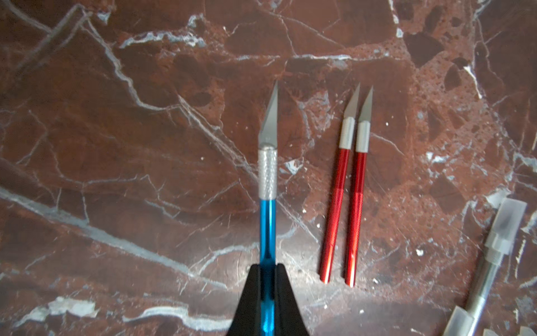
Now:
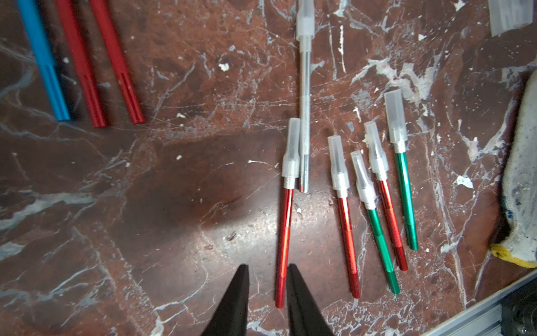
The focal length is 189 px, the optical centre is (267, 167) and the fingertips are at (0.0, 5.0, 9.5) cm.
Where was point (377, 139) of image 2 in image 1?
out of view
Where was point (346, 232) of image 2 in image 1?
out of view
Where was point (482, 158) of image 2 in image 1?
out of view
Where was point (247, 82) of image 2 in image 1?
[432, 267]
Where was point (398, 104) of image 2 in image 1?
out of view
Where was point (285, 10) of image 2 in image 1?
[481, 220]
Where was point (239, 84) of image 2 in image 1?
[426, 268]
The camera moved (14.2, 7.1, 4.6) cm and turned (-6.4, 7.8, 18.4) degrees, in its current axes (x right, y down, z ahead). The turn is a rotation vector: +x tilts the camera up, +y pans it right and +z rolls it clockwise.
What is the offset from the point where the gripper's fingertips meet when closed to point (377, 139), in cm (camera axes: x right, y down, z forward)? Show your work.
Match in image 1: out of view, so can't triangulate
Estimated depth: about 14.9 cm
Right of the camera: about 8.8 cm
Down from the camera: about -2.1 cm
Offset = (right, down, depth) - fingertips = (8.8, -2.1, 14.9) - (0.0, 5.0, 9.5) = (8.8, -7.1, 5.4) cm
Would closing now pinch that exact spot? no
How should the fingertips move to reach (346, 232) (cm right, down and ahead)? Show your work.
Match in image 1: out of view, so can't triangulate
Estimated depth: about 16.0 cm
Right of the camera: about 6.7 cm
Down from the camera: about 5.2 cm
Offset = (right, down, depth) - fingertips = (6.7, 5.2, 16.0) - (0.0, 5.0, 9.5) = (6.7, 0.2, 6.5) cm
Would closing now pinch that exact spot? no
